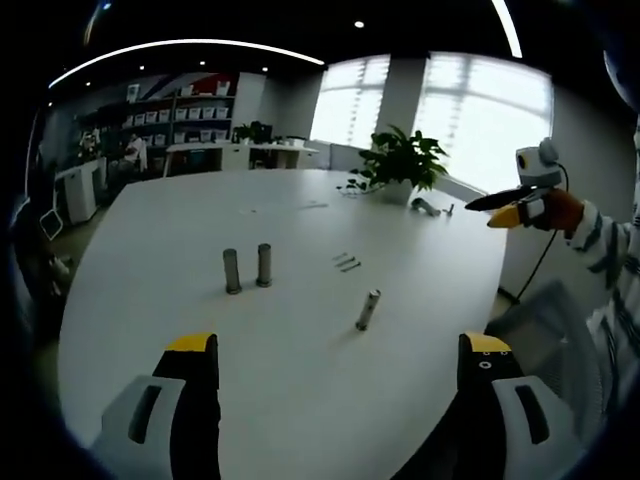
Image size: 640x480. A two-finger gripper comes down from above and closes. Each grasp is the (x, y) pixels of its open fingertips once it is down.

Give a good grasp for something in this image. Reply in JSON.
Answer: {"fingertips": [[355, 305], [380, 315]]}

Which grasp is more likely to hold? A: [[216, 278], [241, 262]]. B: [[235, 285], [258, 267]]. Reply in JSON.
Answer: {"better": "A", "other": "misses"}

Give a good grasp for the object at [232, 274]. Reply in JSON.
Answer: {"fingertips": [[211, 272], [251, 268]]}

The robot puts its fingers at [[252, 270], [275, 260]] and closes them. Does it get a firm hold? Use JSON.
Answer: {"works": true}

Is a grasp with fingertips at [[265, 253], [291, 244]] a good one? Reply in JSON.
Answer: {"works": false, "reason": "misses"}

